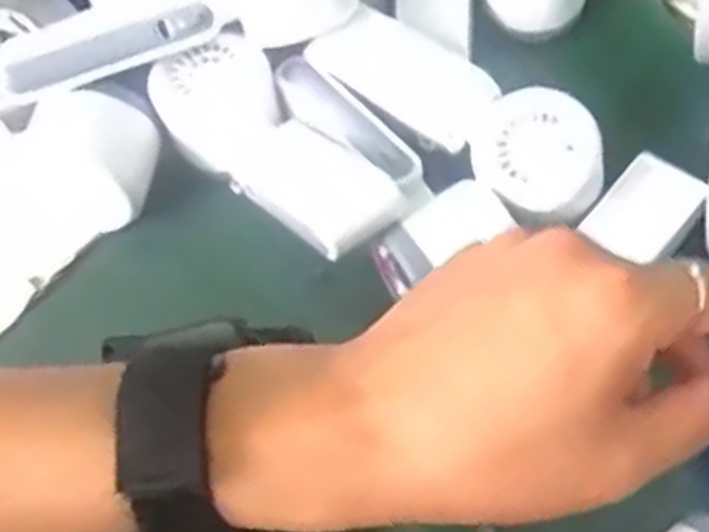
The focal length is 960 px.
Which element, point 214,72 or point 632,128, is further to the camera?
point 632,128

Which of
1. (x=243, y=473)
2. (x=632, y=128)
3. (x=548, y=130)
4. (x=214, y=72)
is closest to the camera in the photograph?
(x=243, y=473)

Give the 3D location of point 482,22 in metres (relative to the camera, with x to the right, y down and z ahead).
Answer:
(0.072, -0.135, 0.535)

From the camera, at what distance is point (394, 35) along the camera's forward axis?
511 millimetres

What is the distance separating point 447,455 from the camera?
0.254 meters

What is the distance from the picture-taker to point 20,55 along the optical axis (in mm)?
472

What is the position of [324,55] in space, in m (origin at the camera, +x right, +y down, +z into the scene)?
(-0.014, -0.107, 0.501)

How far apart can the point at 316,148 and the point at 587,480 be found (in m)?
0.266

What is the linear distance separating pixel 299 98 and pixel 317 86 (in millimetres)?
11

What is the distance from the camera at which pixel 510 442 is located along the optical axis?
0.836ft

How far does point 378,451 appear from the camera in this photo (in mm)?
253

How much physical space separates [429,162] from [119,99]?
6.02 inches

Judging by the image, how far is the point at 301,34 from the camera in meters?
0.488

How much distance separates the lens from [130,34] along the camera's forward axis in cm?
46.6

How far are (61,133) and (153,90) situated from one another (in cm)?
5.0

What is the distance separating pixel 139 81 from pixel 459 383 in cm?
29.2

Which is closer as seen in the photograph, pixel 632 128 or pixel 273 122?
pixel 273 122

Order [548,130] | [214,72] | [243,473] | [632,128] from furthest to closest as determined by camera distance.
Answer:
[632,128]
[214,72]
[548,130]
[243,473]

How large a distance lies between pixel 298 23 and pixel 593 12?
0.176 m

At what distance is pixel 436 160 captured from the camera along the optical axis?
0.468m

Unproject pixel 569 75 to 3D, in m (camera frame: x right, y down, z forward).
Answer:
(0.128, -0.113, 0.564)

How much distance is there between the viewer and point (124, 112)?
1.617 feet

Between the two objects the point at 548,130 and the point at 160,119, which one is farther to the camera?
the point at 160,119
